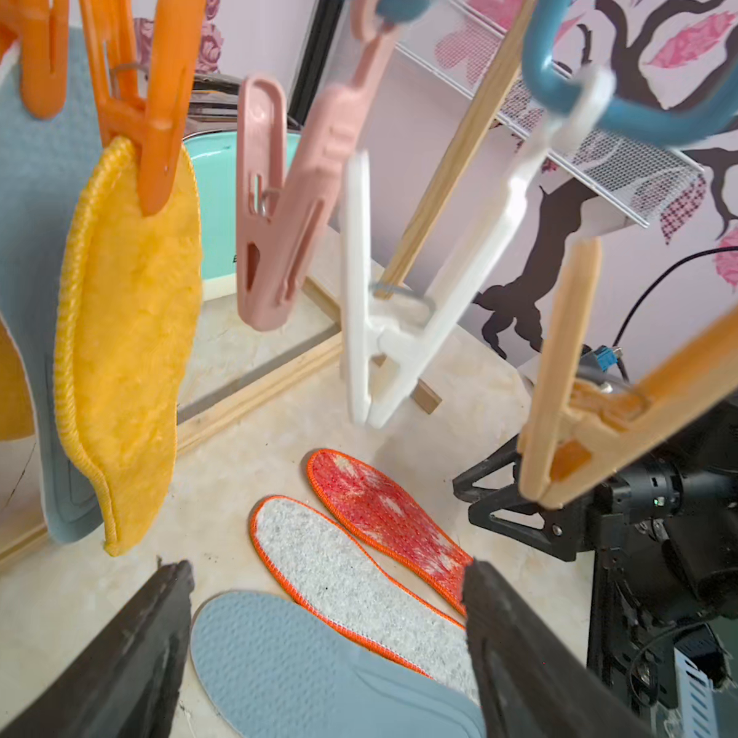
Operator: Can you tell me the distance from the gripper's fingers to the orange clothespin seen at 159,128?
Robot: Around 4.8 inches
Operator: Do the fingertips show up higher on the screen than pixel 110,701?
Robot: Yes
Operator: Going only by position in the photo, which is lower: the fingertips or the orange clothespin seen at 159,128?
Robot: The fingertips
